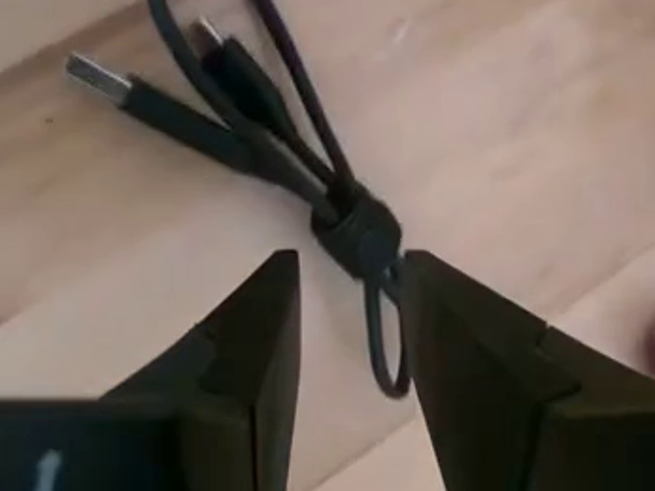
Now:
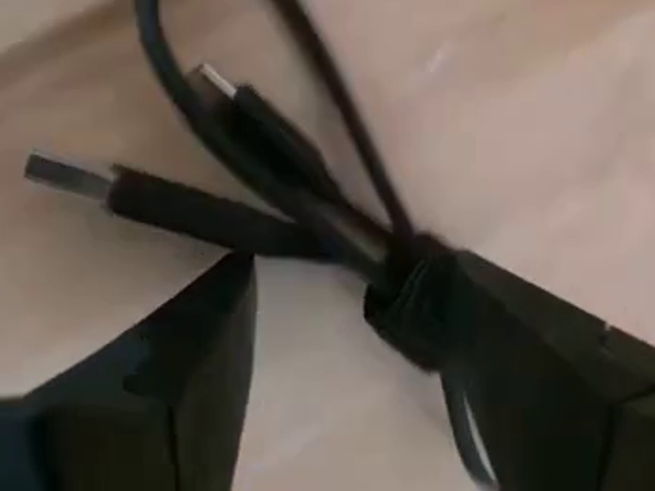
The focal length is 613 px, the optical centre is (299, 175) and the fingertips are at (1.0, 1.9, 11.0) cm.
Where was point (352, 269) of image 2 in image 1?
[300, 195]
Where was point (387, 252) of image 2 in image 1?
[329, 187]
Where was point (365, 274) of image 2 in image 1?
[310, 201]
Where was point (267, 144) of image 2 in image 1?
[242, 84]
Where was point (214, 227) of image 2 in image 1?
[200, 143]
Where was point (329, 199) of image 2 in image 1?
[283, 135]
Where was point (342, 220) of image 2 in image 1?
[295, 154]
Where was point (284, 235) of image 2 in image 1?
[250, 152]
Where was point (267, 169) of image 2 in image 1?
[236, 107]
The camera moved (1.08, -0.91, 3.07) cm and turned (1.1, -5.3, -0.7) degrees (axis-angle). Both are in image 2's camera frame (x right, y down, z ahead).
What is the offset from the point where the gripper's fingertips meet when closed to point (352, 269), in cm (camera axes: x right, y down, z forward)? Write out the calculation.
Match in image 1: (300, 195)
Lens distortion: small
With the camera's turn undone = (300, 195) rotated by (-1.1, 5.3, 0.7) degrees = (357, 207)
Shift in y = 207 - 269 = -62 px
Pixels from centre = 207 - 175 = 32 px
Depth = (focal length * move down - pixels from centre * move ahead) / shift = (613 * (-0.91) - 32 * 3.07) / (-62) = (-557.83 - 98.24) / (-62) = -656.07 / (-62) = 10.6 cm
Right of the camera = (x - centre x) * depth / focal length = (352 - 299) * 10.6 / 613 = 0.9 cm
Down from the camera = (y - centre y) * depth / focal length = (269 - 175) * 10.6 / 613 = 1.6 cm
Offset = (right, down, depth) - fingertips = (0.9, 1.6, 10.6) - (1.0, 1.9, 11.0) = (-0.1, -0.3, -0.4) cm
Between the fingers? yes
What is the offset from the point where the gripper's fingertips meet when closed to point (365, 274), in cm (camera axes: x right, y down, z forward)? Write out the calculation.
Match in image 1: (310, 201)
Lens distortion: small
With the camera's turn undone = (310, 201) rotated by (-1.1, 5.3, 0.7) degrees = (367, 213)
Shift in y = 213 - 274 = -61 px
Pixels from centre = 213 - 175 = 38 px
Depth = (focal length * move down - pixels from centre * move ahead) / shift = (613 * (-0.91) - 38 * 3.07) / (-61) = (-557.83 - 116.66) / (-61) = -674.49 / (-61) = 11.1 cm
Right of the camera = (x - centre x) * depth / focal length = (365 - 299) * 11.1 / 613 = 1.2 cm
Down from the camera = (y - centre y) * depth / focal length = (274 - 175) * 11.1 / 613 = 1.8 cm
Offset = (right, down, depth) - fingertips = (1.2, 1.8, 11.1) - (1.0, 1.9, 11.0) = (0.2, -0.1, 0.1) cm
Between the fingers? yes
